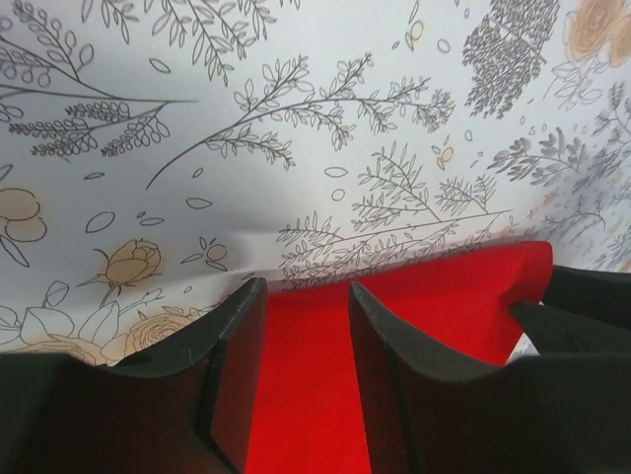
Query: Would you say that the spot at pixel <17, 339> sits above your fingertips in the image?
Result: no
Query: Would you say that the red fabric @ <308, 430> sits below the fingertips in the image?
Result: yes
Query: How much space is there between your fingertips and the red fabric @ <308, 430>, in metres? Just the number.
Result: 0.099
